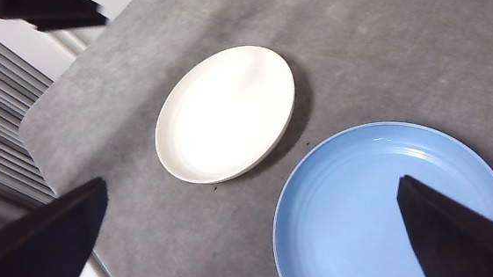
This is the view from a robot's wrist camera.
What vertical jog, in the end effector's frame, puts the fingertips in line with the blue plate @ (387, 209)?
Shift 0.16 m down.
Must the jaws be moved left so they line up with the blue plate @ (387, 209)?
nope
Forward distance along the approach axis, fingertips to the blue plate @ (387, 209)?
About 0.19 m along the axis.
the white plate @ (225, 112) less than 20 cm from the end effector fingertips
nope
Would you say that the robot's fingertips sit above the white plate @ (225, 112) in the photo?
Nope.
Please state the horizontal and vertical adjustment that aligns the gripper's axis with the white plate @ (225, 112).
Move 0.04 m left and 0.14 m down.
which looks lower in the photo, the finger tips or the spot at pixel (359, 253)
The spot at pixel (359, 253) is lower in the photo.
